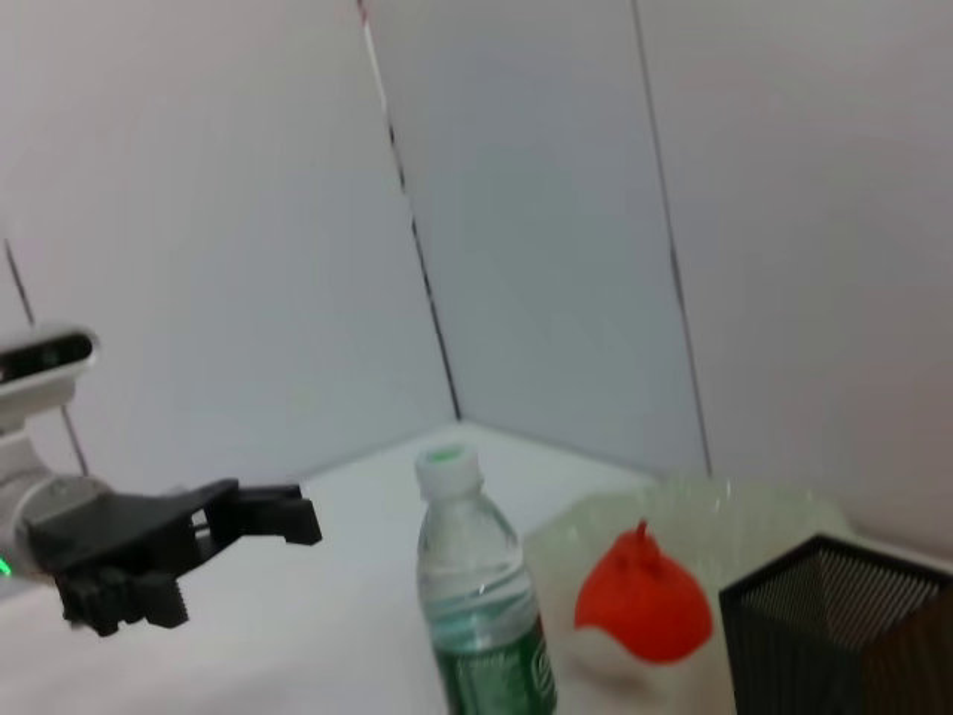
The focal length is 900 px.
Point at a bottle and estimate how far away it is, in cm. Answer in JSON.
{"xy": [477, 611], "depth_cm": 44.8}
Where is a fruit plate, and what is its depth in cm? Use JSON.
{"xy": [745, 514], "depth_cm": 62.1}
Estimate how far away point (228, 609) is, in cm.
72.6
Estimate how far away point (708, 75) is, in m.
0.625
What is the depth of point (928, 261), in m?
0.537
